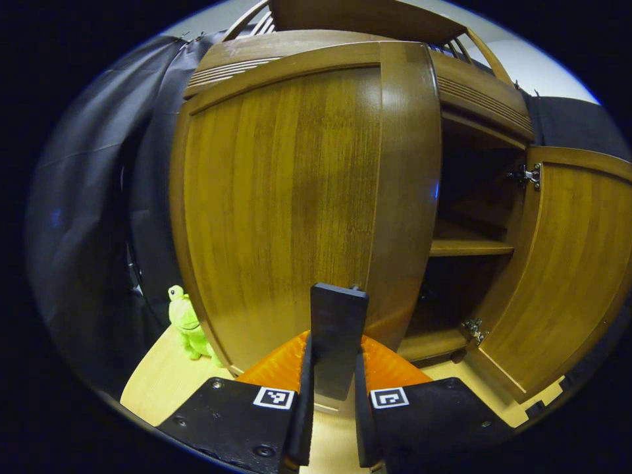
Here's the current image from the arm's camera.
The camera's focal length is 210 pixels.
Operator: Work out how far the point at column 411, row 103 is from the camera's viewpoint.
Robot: approximately 0.081 m
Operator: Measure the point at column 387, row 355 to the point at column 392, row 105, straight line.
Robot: approximately 0.152 m
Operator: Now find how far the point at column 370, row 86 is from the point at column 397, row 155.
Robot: approximately 0.048 m
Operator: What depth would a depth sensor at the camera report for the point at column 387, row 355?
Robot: approximately 0.094 m
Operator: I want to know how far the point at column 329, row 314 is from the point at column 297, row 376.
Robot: approximately 0.041 m
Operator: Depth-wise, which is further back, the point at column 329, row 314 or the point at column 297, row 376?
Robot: the point at column 329, row 314
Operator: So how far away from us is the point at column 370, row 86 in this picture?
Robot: approximately 0.083 m
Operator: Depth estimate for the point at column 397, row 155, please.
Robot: approximately 0.094 m
